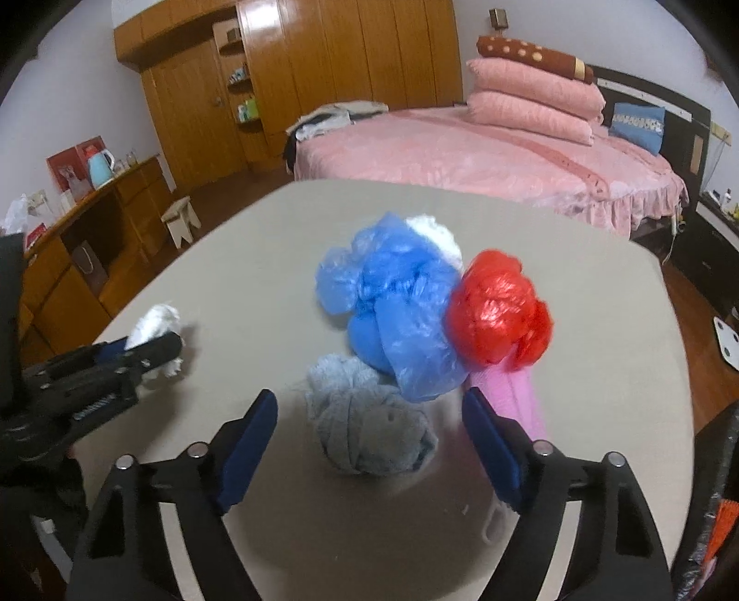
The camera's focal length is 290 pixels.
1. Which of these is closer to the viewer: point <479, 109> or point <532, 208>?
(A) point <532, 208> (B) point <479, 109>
(A)
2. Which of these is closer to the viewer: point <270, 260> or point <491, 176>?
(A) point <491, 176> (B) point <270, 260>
(B)
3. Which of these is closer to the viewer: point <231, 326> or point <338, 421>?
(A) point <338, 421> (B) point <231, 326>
(A)
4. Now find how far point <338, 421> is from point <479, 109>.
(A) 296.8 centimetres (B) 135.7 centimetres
(B)
